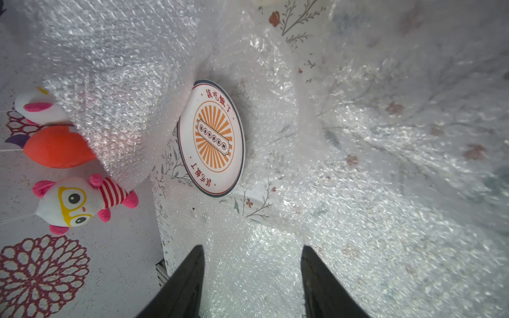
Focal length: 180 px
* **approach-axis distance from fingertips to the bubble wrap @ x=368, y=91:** 10.5 cm
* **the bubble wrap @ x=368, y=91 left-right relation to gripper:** right
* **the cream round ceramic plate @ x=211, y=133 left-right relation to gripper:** left
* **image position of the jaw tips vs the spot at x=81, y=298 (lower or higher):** higher
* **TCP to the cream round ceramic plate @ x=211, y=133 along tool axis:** 22.9 cm
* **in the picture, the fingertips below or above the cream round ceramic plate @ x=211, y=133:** below
